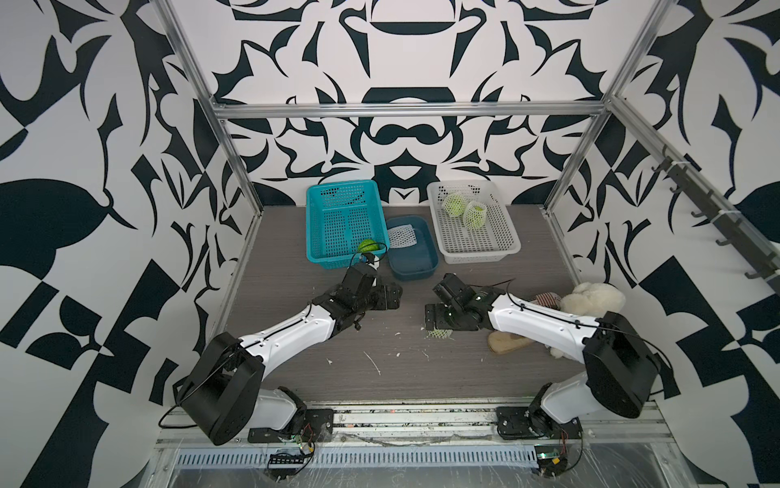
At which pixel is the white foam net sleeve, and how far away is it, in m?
(453, 203), 1.137 m
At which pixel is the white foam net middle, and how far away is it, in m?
(474, 215), 1.102 m
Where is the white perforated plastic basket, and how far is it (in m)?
(473, 222), 1.116 m
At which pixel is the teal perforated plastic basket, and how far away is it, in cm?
(341, 215), 119.5 cm
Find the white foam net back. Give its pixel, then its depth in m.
(403, 235), 1.084 m
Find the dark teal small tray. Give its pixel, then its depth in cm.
(413, 250), 110.6 cm
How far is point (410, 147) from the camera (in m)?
1.073
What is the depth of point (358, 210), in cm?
121.3
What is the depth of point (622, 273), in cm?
89.6
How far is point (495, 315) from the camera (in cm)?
58.8
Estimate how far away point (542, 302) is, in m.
0.934
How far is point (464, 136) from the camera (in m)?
1.043
